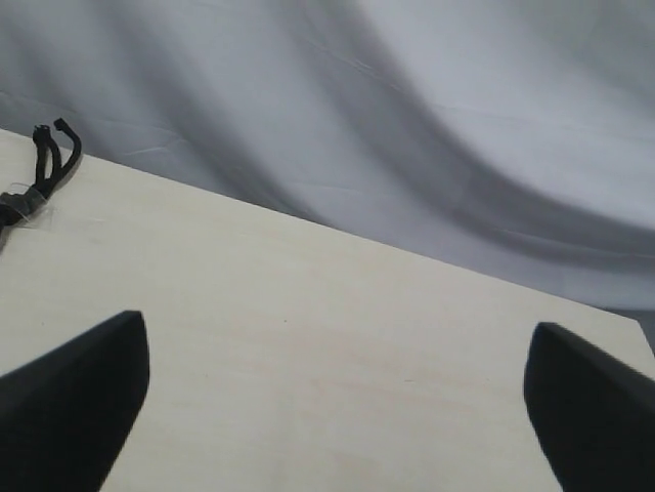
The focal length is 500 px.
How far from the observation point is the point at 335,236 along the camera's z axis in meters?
0.62

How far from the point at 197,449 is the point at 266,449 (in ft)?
0.18

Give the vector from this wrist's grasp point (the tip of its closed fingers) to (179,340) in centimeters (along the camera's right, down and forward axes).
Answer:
(-13.1, 6.8, 32.7)

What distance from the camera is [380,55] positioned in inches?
31.37

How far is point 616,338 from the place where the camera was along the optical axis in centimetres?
64.0

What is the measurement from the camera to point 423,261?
2.076 ft

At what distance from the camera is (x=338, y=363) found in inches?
18.91

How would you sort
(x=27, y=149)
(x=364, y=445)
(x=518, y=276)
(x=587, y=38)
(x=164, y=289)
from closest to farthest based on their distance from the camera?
1. (x=364, y=445)
2. (x=164, y=289)
3. (x=27, y=149)
4. (x=587, y=38)
5. (x=518, y=276)

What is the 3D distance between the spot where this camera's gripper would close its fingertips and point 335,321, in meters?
0.40

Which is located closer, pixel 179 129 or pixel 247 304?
pixel 247 304

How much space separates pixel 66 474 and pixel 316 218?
0.92 meters

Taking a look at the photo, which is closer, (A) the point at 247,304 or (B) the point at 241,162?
(A) the point at 247,304

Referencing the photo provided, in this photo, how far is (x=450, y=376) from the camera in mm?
512

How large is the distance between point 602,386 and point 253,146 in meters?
0.88

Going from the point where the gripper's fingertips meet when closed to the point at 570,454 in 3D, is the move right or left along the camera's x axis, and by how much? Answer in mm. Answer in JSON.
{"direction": "right", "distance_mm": 47}

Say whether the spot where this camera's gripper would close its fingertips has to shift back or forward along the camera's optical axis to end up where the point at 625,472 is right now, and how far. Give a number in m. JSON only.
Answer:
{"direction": "back", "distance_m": 0.036}

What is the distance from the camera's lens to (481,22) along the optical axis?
75.5 cm

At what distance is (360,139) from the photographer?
916mm

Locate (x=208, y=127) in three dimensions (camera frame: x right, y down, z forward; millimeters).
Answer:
(-215, -178, 919)

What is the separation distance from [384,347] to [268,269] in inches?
5.77

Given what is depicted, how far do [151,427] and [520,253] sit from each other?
2.704ft

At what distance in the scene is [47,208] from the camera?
1.680 ft

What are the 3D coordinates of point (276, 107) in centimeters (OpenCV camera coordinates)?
(-8.8, -20.8, 89.0)

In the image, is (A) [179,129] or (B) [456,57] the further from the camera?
(A) [179,129]

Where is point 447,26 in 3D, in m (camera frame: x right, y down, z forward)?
(0.181, -0.299, 0.762)

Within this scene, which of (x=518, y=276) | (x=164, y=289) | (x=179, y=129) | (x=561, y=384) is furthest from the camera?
(x=518, y=276)

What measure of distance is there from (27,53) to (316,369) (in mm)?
775
